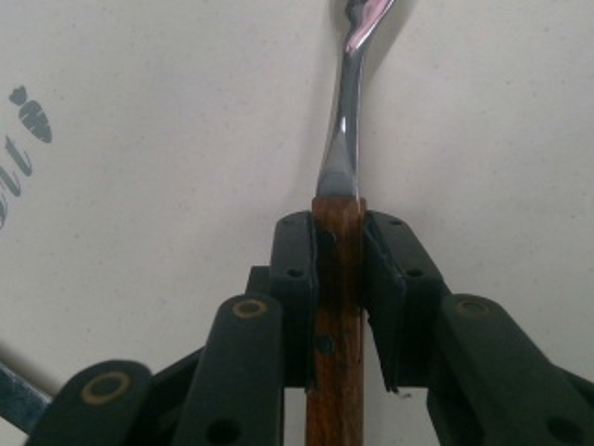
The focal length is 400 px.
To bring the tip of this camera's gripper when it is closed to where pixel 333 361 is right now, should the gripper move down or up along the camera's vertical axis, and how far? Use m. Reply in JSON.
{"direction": "down", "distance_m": 0.025}

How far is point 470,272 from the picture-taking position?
0.378 ft

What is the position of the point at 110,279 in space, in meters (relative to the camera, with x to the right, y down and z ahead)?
(-0.059, 0.018, 0.128)

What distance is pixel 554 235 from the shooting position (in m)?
0.11

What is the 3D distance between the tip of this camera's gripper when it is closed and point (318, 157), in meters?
0.03

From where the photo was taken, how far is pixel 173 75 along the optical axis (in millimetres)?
123

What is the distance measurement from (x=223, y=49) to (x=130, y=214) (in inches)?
2.29

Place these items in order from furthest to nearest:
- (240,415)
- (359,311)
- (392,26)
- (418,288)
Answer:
(392,26) → (359,311) → (418,288) → (240,415)

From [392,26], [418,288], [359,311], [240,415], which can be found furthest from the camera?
[392,26]

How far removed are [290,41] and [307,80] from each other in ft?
0.04

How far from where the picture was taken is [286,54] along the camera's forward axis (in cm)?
11.8

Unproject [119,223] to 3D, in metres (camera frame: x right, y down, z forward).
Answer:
(-0.056, 0.000, 0.126)

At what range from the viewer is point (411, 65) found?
0.12 metres

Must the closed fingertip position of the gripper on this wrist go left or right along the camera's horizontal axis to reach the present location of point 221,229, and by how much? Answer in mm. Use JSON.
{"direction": "left", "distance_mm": 33}

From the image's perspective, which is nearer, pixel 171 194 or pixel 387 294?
pixel 387 294

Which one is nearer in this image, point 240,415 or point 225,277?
point 240,415

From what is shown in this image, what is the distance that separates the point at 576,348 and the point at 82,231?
15.2cm

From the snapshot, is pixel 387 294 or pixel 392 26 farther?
pixel 392 26

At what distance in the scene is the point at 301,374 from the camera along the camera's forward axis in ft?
0.25

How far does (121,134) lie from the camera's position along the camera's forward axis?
125 mm

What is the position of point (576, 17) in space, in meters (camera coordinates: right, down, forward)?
(0.076, -0.056, 0.109)

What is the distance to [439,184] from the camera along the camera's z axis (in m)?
0.12

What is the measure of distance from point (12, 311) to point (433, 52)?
0.15 meters

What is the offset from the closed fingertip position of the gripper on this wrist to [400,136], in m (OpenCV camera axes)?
(0.020, -0.032, 0.002)

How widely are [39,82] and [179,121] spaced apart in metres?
0.05

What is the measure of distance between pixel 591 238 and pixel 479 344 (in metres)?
0.07

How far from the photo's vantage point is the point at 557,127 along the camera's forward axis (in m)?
0.11
